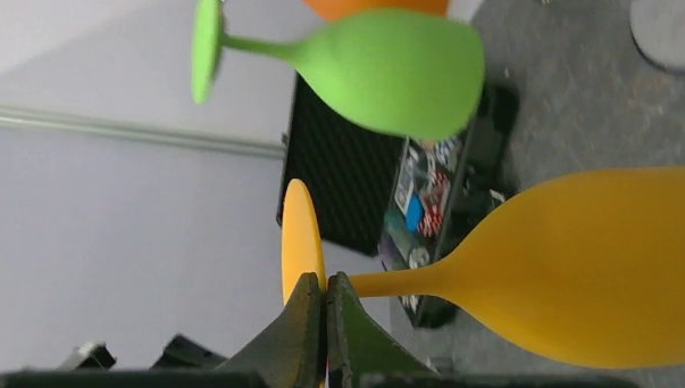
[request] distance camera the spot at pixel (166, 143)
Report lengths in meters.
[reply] That's 1.039 meters.
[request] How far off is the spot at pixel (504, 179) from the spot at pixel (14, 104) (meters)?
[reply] Looks like 0.936 meters.
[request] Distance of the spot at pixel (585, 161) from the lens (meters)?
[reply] Looks like 0.455 meters.
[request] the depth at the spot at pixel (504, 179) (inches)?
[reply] Estimated at 23.0 inches.
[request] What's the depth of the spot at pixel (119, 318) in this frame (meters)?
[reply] About 0.877 meters.
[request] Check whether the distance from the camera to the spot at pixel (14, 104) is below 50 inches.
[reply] Yes.
